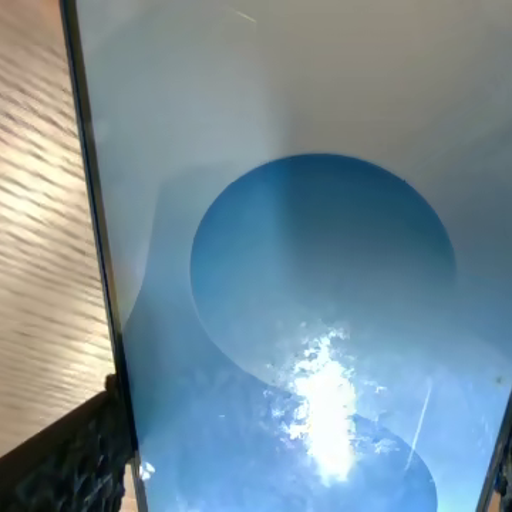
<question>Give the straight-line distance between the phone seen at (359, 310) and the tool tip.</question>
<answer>Around 3.1 centimeters.</answer>
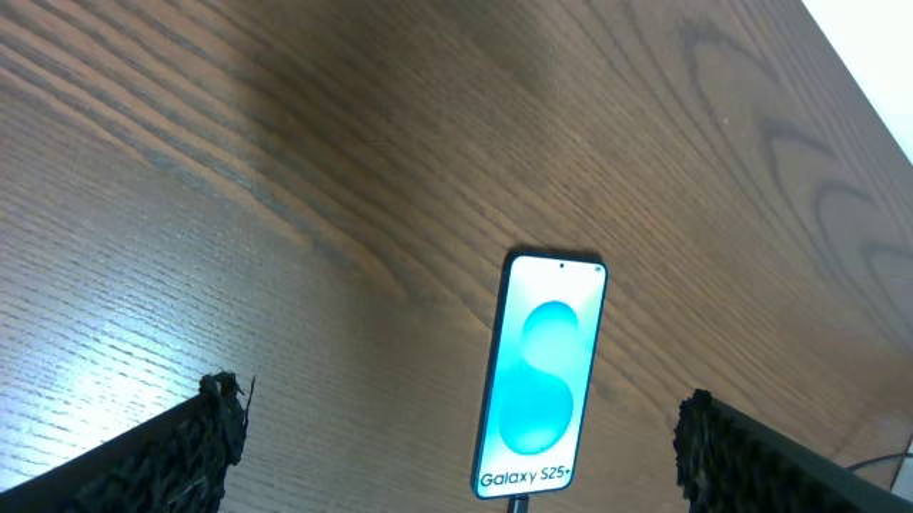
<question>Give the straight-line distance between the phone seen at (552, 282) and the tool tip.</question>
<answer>Around 20.3 centimeters.</answer>
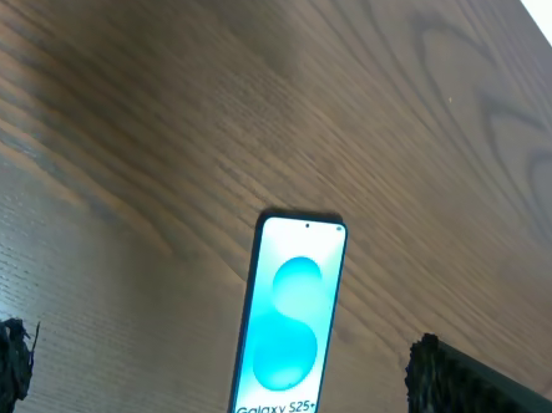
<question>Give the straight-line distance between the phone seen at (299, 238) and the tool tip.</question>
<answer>Around 20.3 centimeters.</answer>
